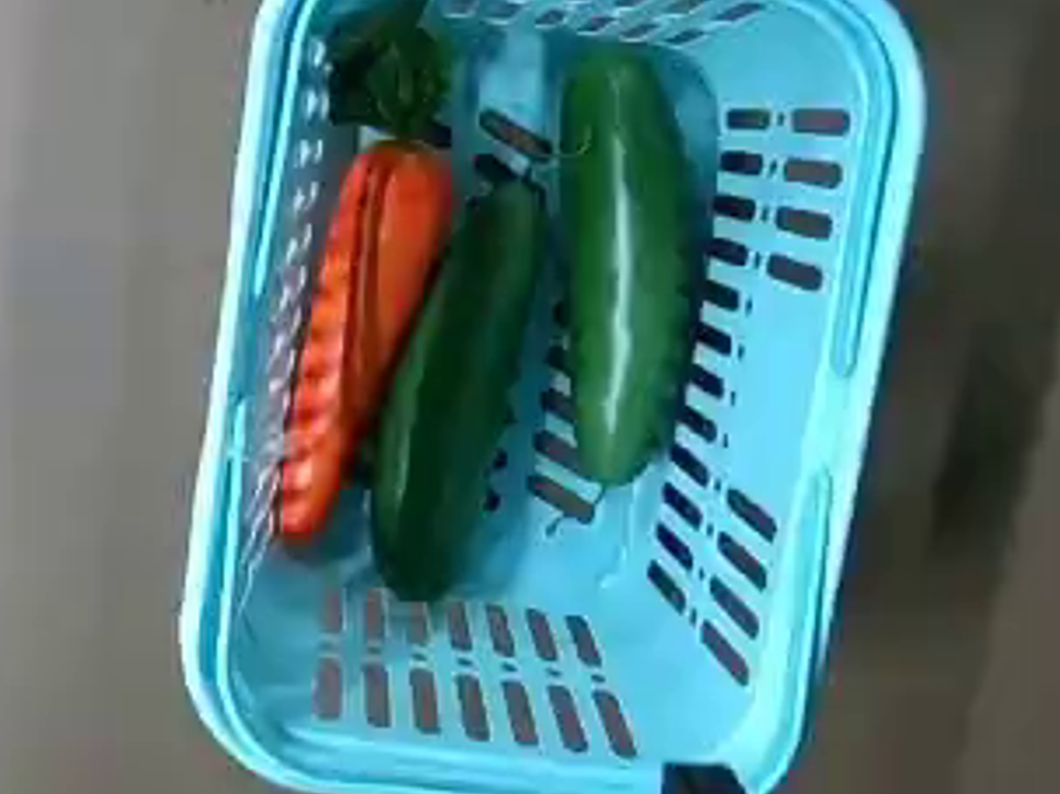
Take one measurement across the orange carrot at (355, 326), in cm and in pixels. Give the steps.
Actual size ≈ 16.9 cm
Edges: (285, 539), (418, 140)
Size in the image = √((418 − 285)² + (539 − 140)²) = 421 px
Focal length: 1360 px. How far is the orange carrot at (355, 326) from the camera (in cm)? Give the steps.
Depth = focal length × actual size ÷ size in the image = 1360 × 16.9 ÷ 421 = 54.6 cm
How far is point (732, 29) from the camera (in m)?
0.467
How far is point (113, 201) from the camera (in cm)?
55.0
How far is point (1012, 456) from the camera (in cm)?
57.1
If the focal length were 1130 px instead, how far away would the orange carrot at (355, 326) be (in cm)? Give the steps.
Depth = focal length × actual size ÷ size in the image = 1130 × 16.9 ÷ 421 = 45.4 cm
